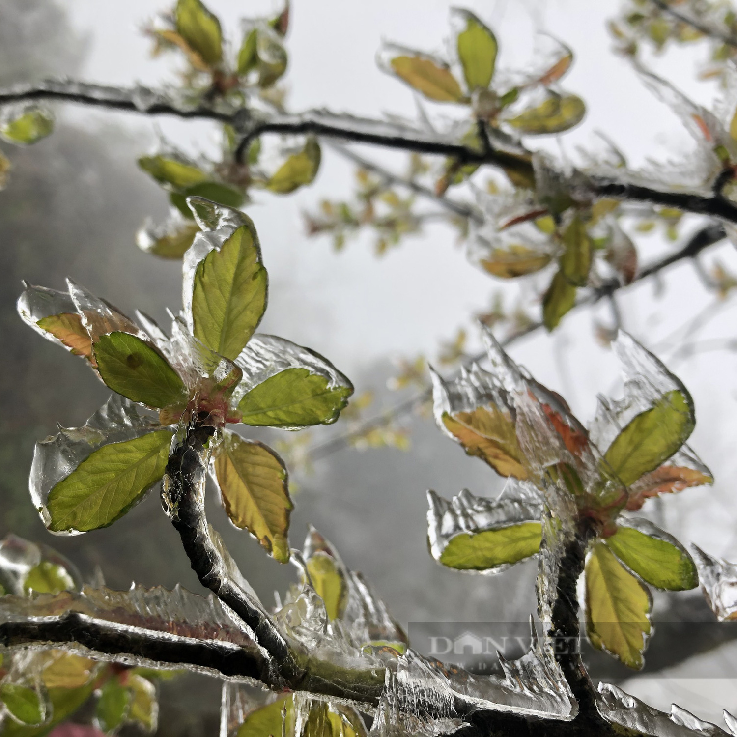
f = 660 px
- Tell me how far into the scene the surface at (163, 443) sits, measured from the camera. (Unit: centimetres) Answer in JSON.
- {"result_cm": 13.9}
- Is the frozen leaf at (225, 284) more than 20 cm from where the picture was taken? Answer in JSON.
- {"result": false}
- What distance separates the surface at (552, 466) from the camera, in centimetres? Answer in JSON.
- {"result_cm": 14.5}
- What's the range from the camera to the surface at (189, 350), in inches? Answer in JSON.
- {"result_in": 5.4}
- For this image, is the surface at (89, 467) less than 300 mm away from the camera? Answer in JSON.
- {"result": true}
